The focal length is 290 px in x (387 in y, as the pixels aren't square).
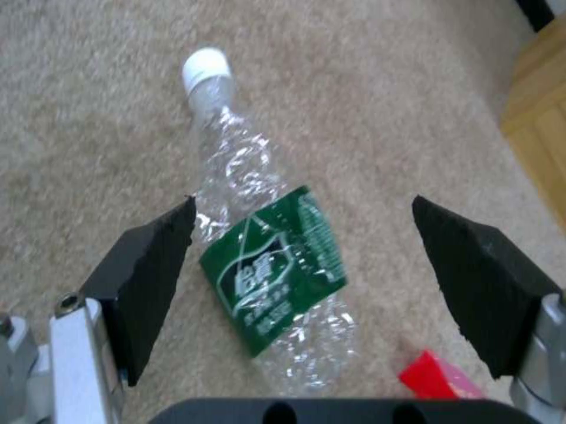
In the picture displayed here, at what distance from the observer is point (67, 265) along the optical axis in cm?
13.7

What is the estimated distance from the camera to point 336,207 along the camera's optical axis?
0.745 feet

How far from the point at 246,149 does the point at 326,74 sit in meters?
0.121

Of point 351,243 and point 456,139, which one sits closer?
point 351,243

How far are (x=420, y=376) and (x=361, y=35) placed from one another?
10.33 inches

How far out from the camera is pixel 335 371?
18.6cm

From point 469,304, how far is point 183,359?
0.130 metres

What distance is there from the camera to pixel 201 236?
17.3 cm

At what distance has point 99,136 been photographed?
0.160 m

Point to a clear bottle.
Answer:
(265, 248)

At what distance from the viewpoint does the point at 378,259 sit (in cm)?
23.2

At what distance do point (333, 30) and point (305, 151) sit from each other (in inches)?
5.10

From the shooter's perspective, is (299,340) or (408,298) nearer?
(299,340)

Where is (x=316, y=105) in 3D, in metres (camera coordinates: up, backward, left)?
(0.070, -0.249, -0.029)

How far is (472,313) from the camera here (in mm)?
91

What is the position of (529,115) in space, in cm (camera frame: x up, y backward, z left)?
(11.3, -43.6, -38.3)

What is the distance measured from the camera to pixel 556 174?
1.461 ft

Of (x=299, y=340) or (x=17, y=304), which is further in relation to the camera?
(x=299, y=340)
